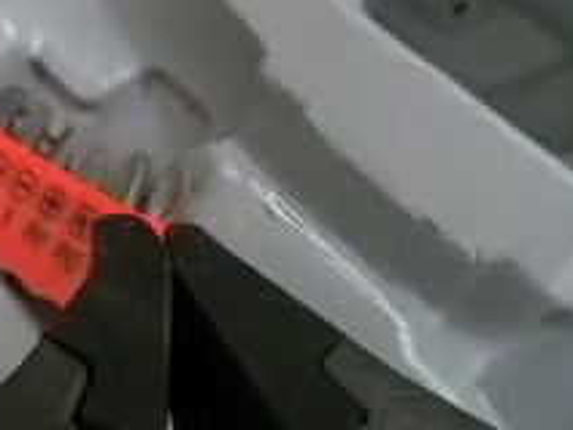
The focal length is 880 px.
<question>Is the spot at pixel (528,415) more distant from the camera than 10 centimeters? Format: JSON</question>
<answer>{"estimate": true}</answer>
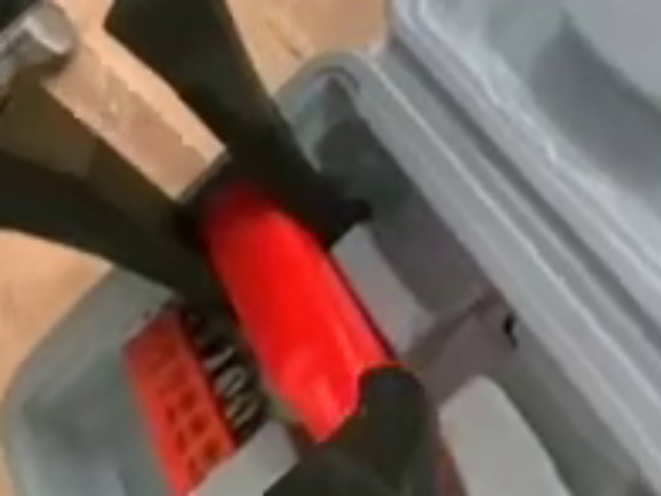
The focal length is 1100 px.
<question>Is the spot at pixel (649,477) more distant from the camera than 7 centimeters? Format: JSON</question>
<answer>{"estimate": true}</answer>
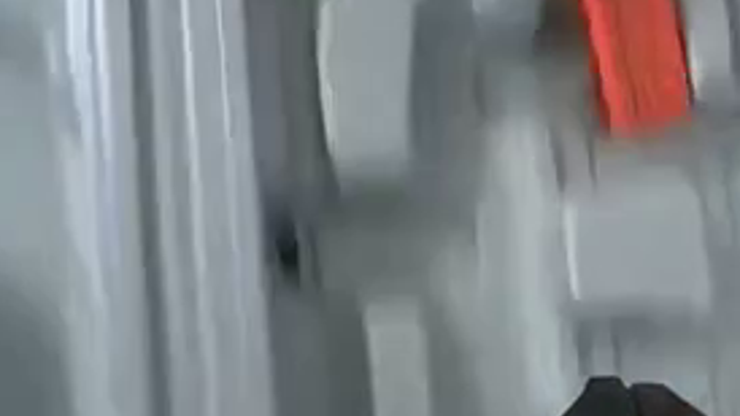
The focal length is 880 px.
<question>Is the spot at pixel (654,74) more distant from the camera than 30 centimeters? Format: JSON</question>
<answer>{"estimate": false}</answer>
